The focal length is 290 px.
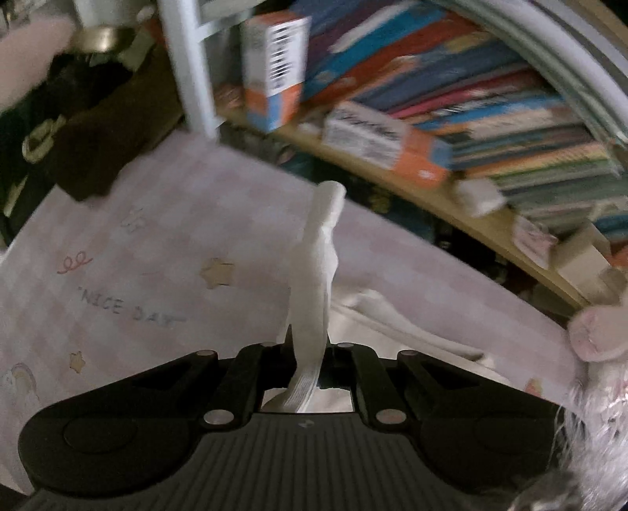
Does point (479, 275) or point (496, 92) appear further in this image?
point (479, 275)

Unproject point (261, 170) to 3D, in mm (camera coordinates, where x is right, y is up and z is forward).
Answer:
(-55, 115, 351)

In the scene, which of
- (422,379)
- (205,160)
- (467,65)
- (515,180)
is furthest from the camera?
(205,160)

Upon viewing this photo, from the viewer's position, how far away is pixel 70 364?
0.23 m

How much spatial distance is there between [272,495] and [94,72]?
0.56 meters

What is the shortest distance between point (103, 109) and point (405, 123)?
0.38 metres

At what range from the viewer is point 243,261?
11.68 inches

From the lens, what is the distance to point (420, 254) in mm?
309

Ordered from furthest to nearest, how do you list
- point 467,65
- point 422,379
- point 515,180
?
point 515,180 → point 467,65 → point 422,379

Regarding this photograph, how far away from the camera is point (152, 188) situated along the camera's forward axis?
33.4 cm

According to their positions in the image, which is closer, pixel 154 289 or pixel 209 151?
pixel 154 289

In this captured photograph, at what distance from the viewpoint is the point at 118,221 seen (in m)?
0.31

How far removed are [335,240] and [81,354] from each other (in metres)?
0.31

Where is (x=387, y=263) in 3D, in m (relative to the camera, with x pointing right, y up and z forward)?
(0.087, -0.002, 0.302)

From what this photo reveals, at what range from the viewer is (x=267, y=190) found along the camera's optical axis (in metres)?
0.34

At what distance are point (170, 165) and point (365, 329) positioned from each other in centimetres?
31.9

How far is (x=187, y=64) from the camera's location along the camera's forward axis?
10.08 inches

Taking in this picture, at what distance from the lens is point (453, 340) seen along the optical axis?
0.877 feet

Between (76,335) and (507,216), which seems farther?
(507,216)

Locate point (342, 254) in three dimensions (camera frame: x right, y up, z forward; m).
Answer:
(0.038, 0.008, 0.304)

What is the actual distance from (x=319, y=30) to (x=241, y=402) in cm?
37.3

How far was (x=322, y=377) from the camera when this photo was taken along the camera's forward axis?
90mm

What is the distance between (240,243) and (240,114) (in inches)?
7.54
